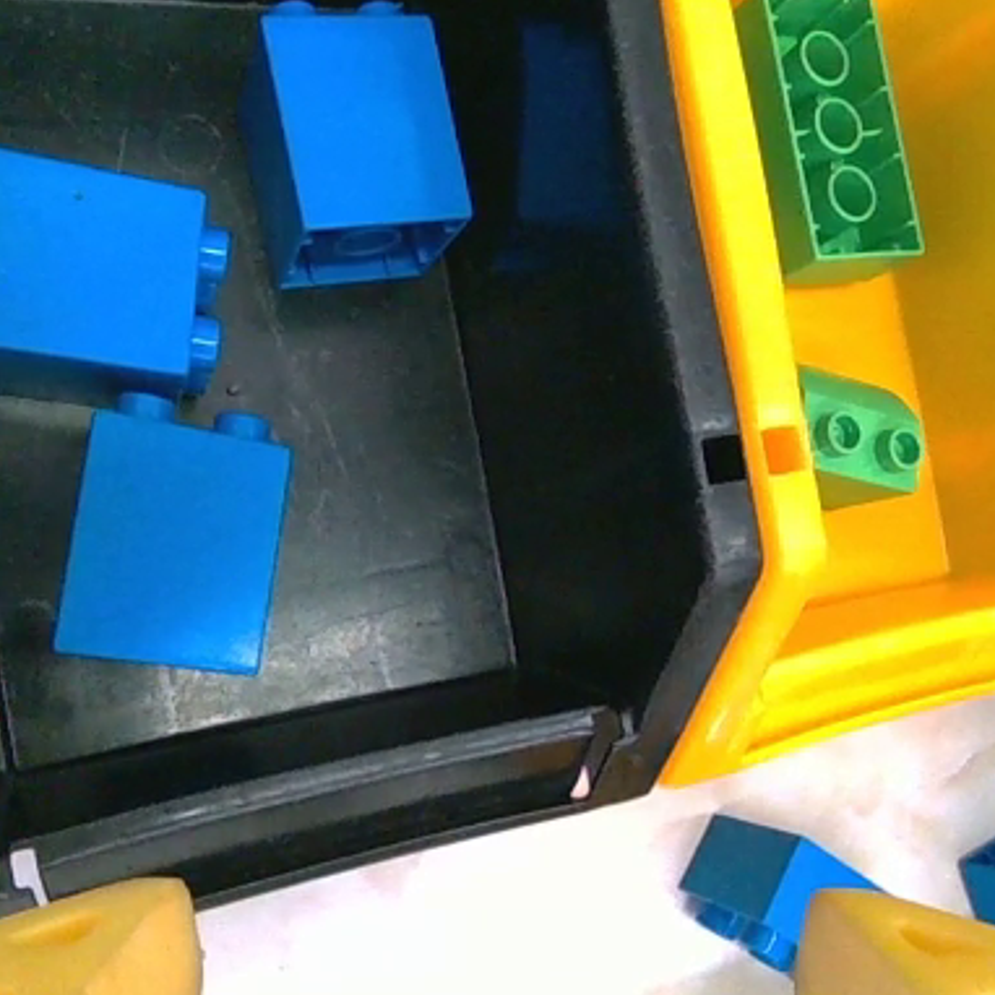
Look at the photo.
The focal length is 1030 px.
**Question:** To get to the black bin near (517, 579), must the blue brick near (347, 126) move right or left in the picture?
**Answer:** Right.

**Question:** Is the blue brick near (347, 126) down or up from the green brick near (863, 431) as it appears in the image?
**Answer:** Up.

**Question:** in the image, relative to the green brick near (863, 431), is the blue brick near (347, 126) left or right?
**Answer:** Left.

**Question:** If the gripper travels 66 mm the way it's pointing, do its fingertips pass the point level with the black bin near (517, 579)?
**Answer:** No.

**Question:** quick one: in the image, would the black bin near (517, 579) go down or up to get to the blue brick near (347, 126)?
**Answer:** Up.

